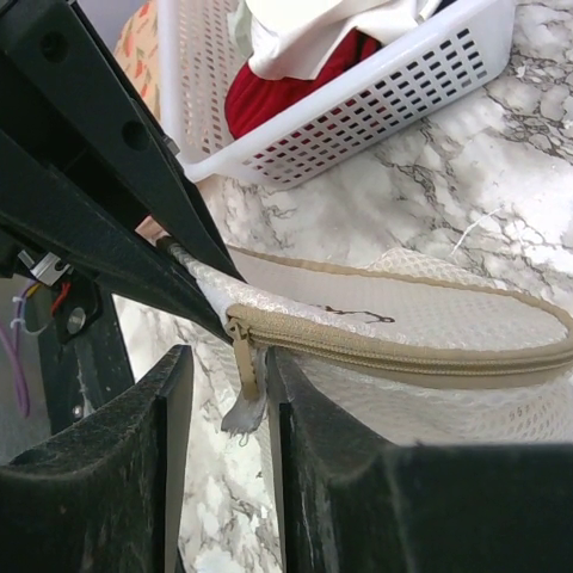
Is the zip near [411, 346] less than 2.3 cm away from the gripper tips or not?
no
